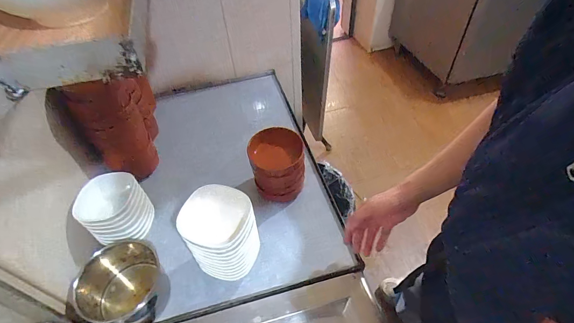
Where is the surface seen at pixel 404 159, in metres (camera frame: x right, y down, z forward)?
(0.849, -0.017, 2.328)

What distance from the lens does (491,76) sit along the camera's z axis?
2317mm

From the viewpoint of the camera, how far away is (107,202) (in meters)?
0.62

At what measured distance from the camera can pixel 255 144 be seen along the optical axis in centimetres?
67.7

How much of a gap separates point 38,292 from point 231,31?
88.9 cm

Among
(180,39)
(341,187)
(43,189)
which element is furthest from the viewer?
(341,187)

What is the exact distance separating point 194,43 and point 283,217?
0.66m

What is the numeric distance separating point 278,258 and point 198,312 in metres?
0.18

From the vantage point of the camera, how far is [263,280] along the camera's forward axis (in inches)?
23.75

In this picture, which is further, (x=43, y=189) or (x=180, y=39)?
(x=180, y=39)

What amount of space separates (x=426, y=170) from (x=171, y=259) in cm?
50.5

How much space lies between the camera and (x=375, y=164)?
2126 millimetres

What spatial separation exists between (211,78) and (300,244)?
828mm

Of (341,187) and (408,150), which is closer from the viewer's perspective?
(341,187)

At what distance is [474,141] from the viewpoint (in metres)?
0.47

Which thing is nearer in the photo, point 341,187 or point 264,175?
point 264,175

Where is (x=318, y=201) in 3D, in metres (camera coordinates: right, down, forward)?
(0.067, 0.087, 0.692)

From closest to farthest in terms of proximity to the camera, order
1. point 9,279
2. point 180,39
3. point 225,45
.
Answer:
point 9,279, point 180,39, point 225,45

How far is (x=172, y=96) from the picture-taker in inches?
43.36

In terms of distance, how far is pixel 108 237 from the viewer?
1.929 feet

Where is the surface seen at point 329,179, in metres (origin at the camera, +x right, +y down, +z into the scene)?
(0.174, 0.074, 1.318)

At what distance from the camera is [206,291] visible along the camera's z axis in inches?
23.59

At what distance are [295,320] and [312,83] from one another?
100.4 cm
